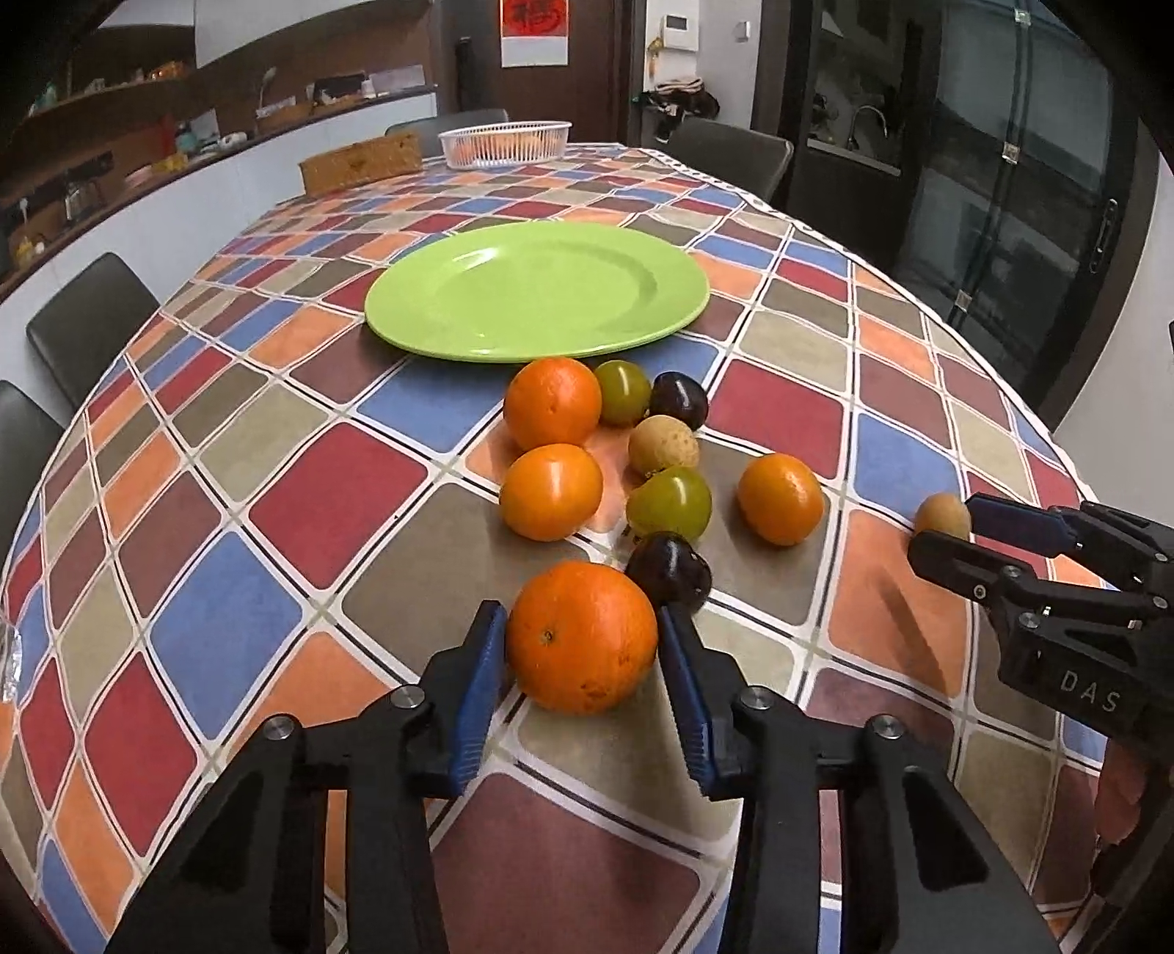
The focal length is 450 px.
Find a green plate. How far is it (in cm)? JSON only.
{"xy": [523, 289], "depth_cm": 27.2}
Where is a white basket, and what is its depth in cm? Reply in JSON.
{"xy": [503, 144], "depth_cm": 61.7}
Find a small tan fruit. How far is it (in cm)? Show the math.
Location: (662, 442)
Opposite edges: (628, 450), (694, 437)
Size in pixels = √((694 − 628)² + (450 − 437)²) = 67 px
Physical size ≈ 2.5 cm
Depth = focal length × physical size / size in pixels = 450 × 2.5 / 67 = 16.8 cm
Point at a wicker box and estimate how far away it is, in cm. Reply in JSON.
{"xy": [385, 157], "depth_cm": 64.1}
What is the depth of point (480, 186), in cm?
52.7
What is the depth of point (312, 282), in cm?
32.2
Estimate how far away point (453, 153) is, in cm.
63.1
